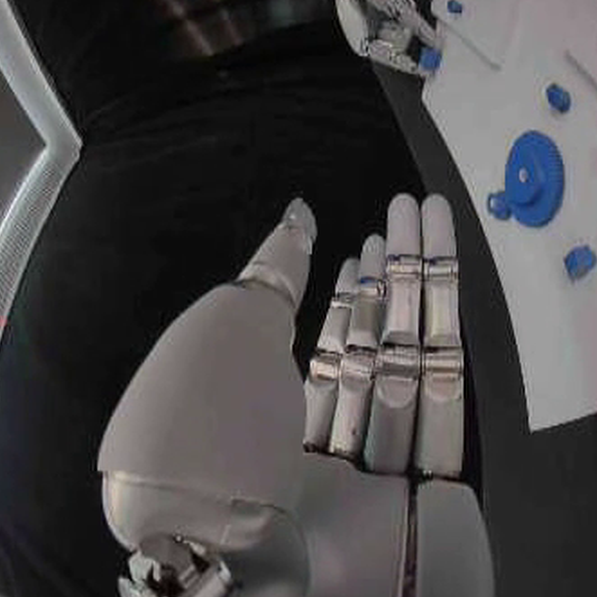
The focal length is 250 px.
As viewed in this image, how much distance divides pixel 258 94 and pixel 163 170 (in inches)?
23.13

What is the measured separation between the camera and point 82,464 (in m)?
0.456

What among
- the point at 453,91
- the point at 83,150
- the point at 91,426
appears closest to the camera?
the point at 453,91

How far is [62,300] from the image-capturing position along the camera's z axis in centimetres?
68.4

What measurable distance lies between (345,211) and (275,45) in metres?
0.856

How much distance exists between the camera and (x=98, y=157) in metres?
1.040

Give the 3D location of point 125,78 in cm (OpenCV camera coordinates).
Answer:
(-95.7, -102.4, 96.0)

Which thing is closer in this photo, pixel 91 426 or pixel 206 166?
pixel 91 426

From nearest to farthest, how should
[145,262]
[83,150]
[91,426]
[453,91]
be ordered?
[453,91] < [91,426] < [145,262] < [83,150]

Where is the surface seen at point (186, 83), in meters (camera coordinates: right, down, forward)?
(-0.613, -0.988, 1.100)

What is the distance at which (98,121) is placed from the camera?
106.7 centimetres

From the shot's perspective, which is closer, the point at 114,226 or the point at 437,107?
the point at 437,107

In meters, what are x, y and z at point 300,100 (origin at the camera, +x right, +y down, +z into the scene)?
(0.020, -0.783, 1.065)

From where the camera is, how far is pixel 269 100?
42.40 inches

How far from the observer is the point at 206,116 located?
1059 mm

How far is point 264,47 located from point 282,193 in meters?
0.757

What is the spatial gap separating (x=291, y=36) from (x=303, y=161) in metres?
0.612

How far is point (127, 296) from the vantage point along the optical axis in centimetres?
68.8

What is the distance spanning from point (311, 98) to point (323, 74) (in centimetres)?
19.9

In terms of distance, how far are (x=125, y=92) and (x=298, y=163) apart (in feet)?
3.804

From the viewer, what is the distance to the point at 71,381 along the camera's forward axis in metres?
0.568

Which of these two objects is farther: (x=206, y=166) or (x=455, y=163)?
(x=206, y=166)

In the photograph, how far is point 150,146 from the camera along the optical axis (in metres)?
1.005
